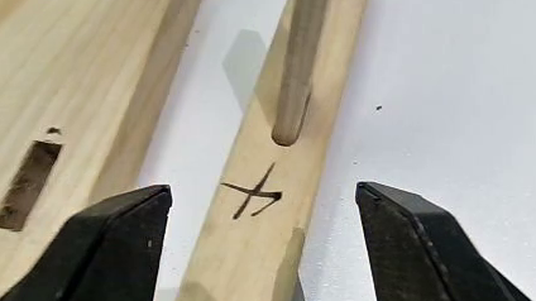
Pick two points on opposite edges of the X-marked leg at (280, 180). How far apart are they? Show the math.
Physical size ≈ 3.5 cm
Edges: (225, 166), (317, 190)
Size in the image = √((317 - 225)² + (190 - 166)²) = 95 px
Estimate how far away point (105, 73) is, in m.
0.168
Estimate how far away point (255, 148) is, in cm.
14.5
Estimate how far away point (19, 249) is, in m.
0.136
